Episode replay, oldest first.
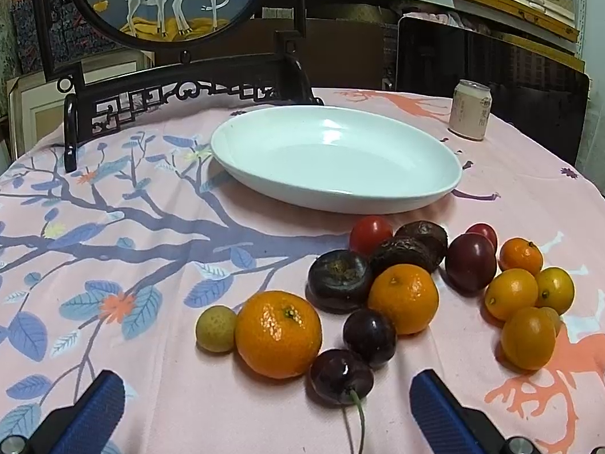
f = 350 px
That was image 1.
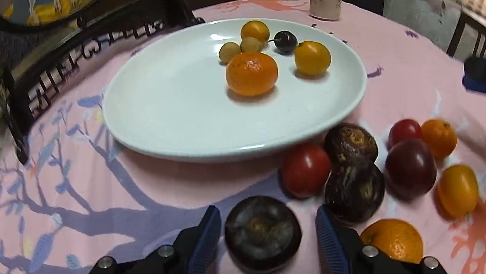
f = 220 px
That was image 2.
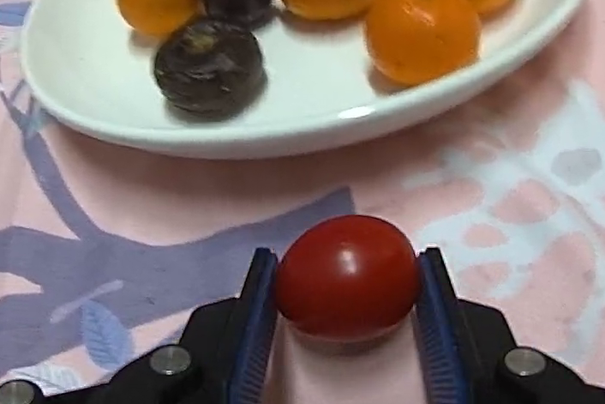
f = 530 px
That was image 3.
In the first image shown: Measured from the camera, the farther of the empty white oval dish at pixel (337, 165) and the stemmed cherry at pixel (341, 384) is the empty white oval dish.
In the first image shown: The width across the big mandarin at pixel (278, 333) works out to 0.04 m.
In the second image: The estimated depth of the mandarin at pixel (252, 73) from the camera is 0.17 m.
